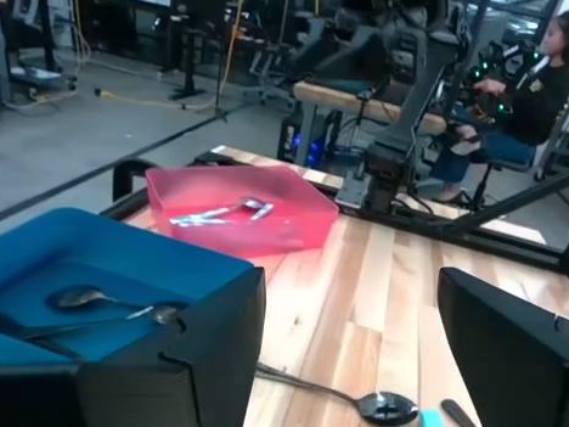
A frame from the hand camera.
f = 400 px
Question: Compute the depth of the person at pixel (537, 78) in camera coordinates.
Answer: That's 205.4 cm.

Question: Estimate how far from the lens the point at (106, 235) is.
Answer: Roughly 48.1 cm.

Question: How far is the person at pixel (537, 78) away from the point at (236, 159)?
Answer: I get 200.4 cm.

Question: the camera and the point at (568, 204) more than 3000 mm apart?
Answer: yep

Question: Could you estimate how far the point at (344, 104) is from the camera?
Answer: Its depth is about 198.5 cm.

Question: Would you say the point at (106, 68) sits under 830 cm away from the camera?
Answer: yep

